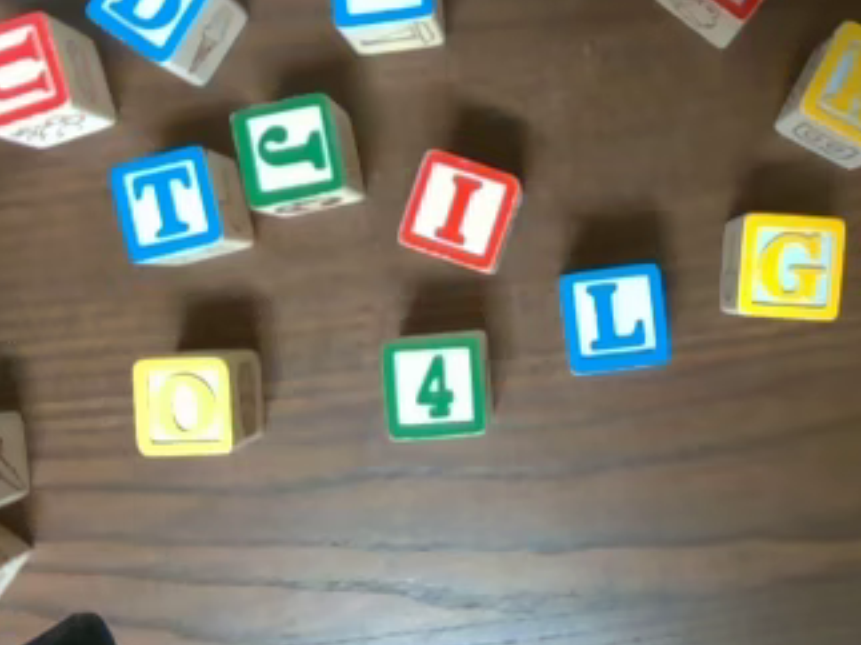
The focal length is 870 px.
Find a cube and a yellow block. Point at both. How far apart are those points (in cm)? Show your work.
Cube: pixel (33, 78), depth ~ 26.2 cm
Yellow block: pixel (790, 243), depth ~ 25.6 cm
Offset in the image plane ~ 23.4 cm
Depth offset = 26.2 - 25.6 = 0.6 cm
Straight-line distance = sqrt(offset in the image plane**2 + depth offset**2) = sqrt(23.4**2 + 0.6**2) = 23.4 cm
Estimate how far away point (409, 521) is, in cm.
29.7
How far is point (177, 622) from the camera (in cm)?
30.2
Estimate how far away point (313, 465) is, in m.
0.297
